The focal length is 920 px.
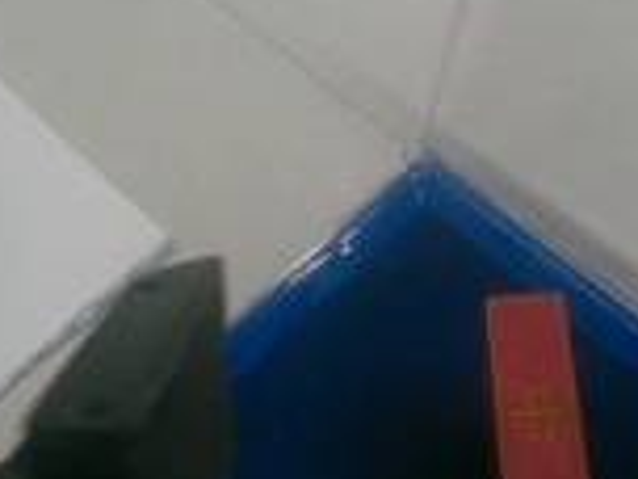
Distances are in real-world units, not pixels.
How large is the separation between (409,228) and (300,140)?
4.6cm

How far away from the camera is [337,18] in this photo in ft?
0.747

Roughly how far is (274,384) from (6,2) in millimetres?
143

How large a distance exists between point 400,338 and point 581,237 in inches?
1.92

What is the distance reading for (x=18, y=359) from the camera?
0.192 m

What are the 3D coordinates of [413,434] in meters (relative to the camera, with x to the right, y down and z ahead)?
(0.016, 0.033, 0.154)

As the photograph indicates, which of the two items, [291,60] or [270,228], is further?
[291,60]

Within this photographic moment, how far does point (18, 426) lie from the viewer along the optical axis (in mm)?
184

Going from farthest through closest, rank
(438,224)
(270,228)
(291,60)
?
(291,60)
(270,228)
(438,224)

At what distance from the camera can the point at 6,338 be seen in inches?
7.68

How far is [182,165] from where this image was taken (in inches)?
8.34

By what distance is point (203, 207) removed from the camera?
204 millimetres

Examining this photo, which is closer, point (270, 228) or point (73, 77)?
point (270, 228)

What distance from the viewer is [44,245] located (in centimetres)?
20.6

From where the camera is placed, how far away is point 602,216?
188 millimetres

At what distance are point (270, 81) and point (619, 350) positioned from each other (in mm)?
107

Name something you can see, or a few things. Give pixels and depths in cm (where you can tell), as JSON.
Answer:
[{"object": "blue tray", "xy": [384, 401], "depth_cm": 15.8}, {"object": "red block", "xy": [539, 439]}]

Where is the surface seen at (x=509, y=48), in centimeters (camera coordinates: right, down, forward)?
(4.5, -4.5, 21.4)
